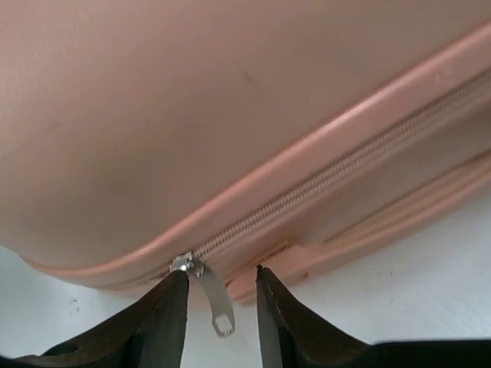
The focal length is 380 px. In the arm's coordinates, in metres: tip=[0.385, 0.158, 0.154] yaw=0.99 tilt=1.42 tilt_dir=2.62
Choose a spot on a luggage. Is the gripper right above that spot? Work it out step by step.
Luggage: pixel (125, 141)
Where the gripper would land: (303, 349)
Offset right in the image: about -0.012 m
Offset up in the image: about 0.029 m
Image right, in the arm's axes = (cos(yaw), sin(yaw)) = (cos(0.99), sin(0.99)) = (0.549, 0.836)
Image up, in the arm's axes = (-sin(yaw), cos(yaw)) = (-0.836, 0.549)
Move = offset right * image right + offset up * image up = -0.012 * (0.549, 0.836) + 0.029 * (-0.836, 0.549) = (-0.031, 0.006) m
New position = tip + move = (0.385, 0.158) + (-0.031, 0.006) = (0.354, 0.164) m
Length of the move = sqrt((-0.031)^2 + 0.006^2) = 0.032 m
Lined up (within 0.02 m)? 0.032 >= 0.02, so no
